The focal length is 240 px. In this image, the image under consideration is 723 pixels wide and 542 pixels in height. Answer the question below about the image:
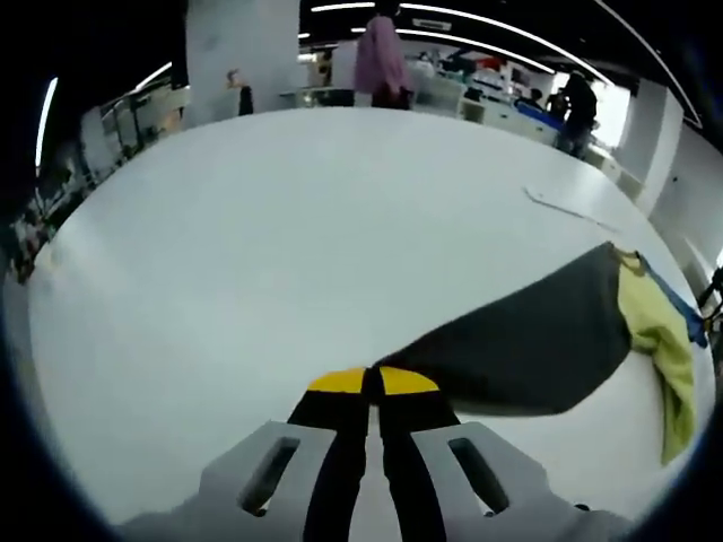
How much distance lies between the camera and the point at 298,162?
373mm

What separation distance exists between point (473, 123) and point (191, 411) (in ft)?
3.42

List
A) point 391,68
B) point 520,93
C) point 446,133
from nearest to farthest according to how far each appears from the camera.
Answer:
1. point 446,133
2. point 391,68
3. point 520,93

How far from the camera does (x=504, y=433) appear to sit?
0.370ft

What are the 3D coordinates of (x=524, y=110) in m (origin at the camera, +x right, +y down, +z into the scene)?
(1.707, -1.729, 1.841)

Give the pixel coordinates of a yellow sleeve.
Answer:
(667, 343)

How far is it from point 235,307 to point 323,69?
242.9 cm

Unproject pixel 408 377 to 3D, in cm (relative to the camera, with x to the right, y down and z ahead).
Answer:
(1.6, 5.0, 9.7)

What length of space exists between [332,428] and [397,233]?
20.6 cm

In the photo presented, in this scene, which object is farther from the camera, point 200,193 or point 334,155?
point 334,155

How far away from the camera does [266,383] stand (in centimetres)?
13.6

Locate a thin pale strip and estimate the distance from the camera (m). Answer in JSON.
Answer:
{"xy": [569, 208], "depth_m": 0.336}

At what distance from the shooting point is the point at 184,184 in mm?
340

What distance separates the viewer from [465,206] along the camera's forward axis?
0.29 metres

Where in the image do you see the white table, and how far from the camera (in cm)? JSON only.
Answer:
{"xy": [281, 260], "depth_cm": 21.3}

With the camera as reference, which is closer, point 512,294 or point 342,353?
point 342,353

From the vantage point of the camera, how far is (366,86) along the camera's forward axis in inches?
51.69

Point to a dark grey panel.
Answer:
(532,343)

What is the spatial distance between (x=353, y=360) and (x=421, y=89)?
2.18 meters

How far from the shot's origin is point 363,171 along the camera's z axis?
349 millimetres

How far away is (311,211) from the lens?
0.27m
